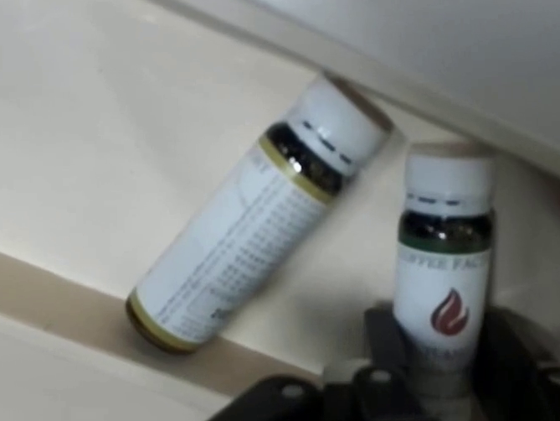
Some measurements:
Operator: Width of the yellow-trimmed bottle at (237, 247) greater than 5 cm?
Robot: Nope
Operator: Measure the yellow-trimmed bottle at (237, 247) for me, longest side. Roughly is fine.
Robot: Approx. 8 cm
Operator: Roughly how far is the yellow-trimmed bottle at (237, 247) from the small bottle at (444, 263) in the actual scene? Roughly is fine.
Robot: Approx. 5 cm
